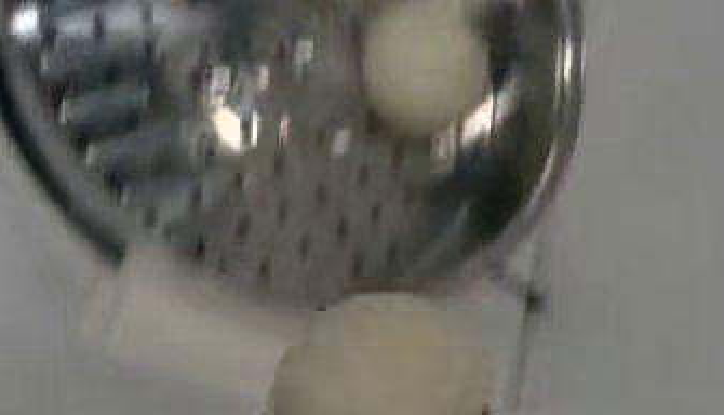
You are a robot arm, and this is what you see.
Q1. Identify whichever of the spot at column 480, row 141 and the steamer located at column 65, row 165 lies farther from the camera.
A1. The spot at column 480, row 141 is the more distant one.

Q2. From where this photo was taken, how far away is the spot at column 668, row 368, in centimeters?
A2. 52.8 cm from the camera.

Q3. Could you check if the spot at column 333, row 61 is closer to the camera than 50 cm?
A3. yes

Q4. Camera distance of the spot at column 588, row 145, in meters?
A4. The spot at column 588, row 145 sits about 0.647 m away.

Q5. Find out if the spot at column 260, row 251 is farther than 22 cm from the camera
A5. yes

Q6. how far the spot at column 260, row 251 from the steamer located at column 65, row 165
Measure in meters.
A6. Looks like 0.102 m.

